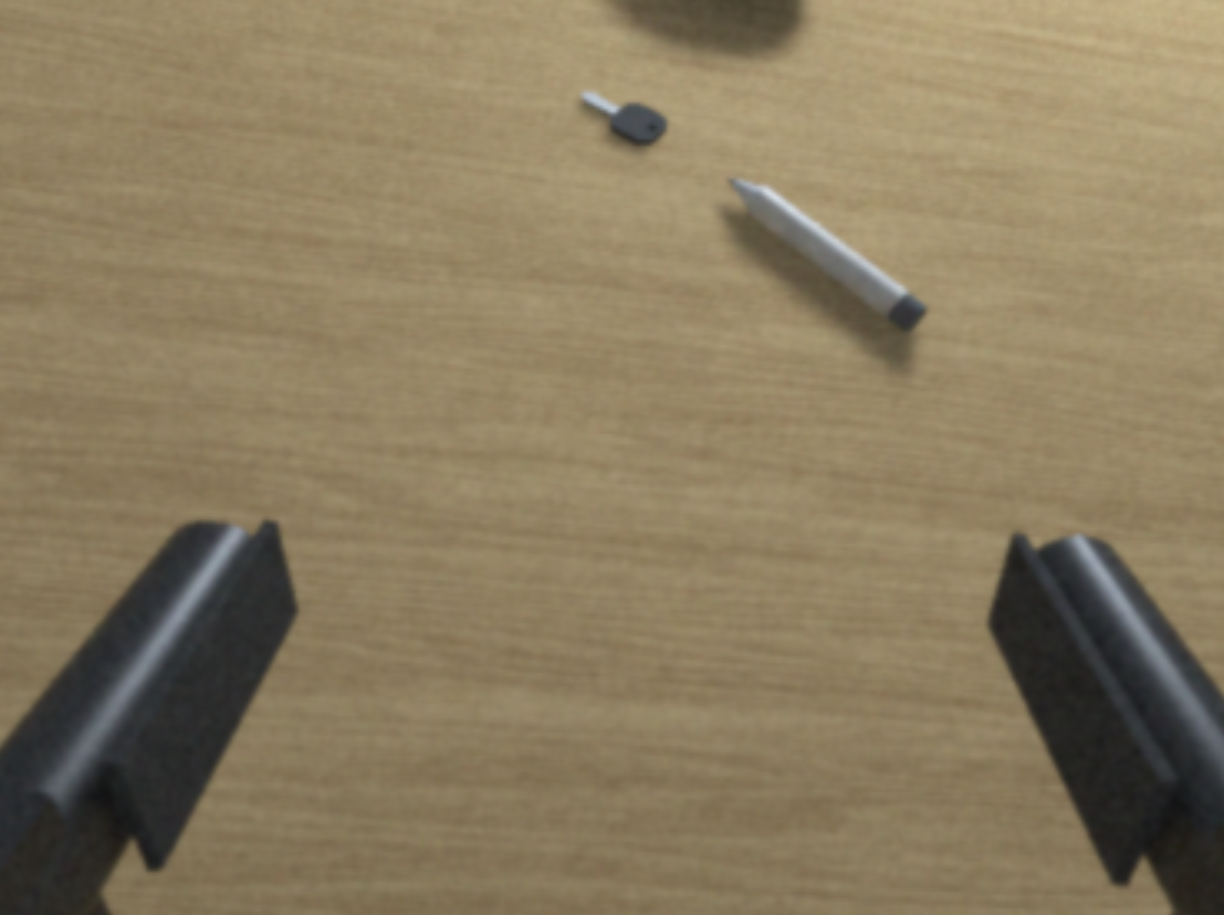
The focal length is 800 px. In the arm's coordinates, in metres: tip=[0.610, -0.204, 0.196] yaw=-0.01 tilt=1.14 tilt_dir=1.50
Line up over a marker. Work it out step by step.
Marker: pixel (830, 256)
Going straight down, the gripper lands at: (575, 753)
Offset right in the picture: about 0.084 m
Offset up in the picture: about 0.175 m
Picture right, in the arm's axes = (cos(yaw), sin(yaw)) = (cos(-0.01), sin(-0.01)) = (1.000, -0.010)
Picture up, in the arm's axes = (-sin(yaw), cos(yaw)) = (0.010, 1.000)
Move = offset right * picture right + offset up * picture up = 0.084 * (1.000, -0.010) + 0.175 * (0.010, 1.000) = (0.086, 0.174) m
New position = tip + move = (0.610, -0.204) + (0.086, 0.174) = (0.696, -0.030) m
Distance to move = sqrt(0.086^2 + 0.174^2) = 0.194 m
Lined up already (within 0.02 m)? 0.194 >= 0.02, so no
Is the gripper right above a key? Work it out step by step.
Key: pixel (631, 121)
Going straight down, the gripper lands at: (575, 753)
Offset right in the picture: about 0.005 m
Offset up in the picture: about 0.252 m
Picture right, in the arm's axes = (cos(yaw), sin(yaw)) = (cos(-0.01), sin(-0.01)) = (1.000, -0.010)
Picture up, in the arm's axes = (-sin(yaw), cos(yaw)) = (0.010, 1.000)
Move = offset right * picture right + offset up * picture up = 0.005 * (1.000, -0.010) + 0.252 * (0.010, 1.000) = (0.008, 0.252) m
New position = tip + move = (0.610, -0.204) + (0.008, 0.252) = (0.618, 0.048) m
Distance to move = sqrt(0.008^2 + 0.252^2) = 0.252 m
Lined up (within 0.02 m)? 0.252 >= 0.02, so no
